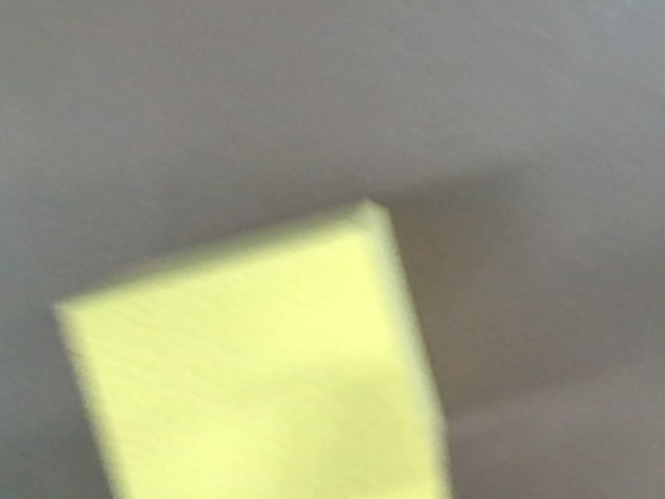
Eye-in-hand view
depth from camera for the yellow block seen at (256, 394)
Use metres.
About 0.186 m.
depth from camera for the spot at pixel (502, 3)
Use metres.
About 0.233 m.
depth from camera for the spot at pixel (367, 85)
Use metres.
About 0.239 m.
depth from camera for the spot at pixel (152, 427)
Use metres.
About 0.189 m.
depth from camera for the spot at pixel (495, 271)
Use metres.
About 0.242 m.
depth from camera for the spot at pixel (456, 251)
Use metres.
About 0.242 m.
